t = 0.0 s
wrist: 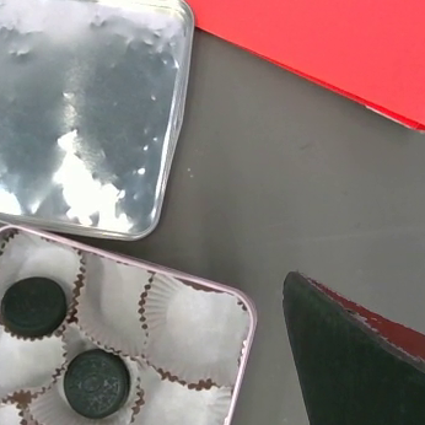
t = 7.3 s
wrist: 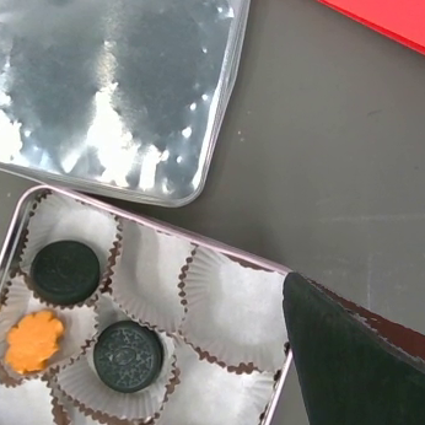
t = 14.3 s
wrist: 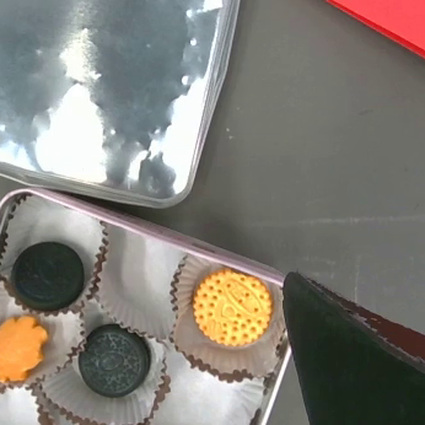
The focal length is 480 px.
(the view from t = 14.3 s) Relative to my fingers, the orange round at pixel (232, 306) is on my right.
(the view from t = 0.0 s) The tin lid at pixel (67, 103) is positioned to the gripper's left.
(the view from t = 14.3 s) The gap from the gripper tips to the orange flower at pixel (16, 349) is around 19.0 cm.
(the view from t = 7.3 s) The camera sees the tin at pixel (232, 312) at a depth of 29.4 cm.
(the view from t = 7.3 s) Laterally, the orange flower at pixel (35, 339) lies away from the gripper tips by 7.3 cm to the left.
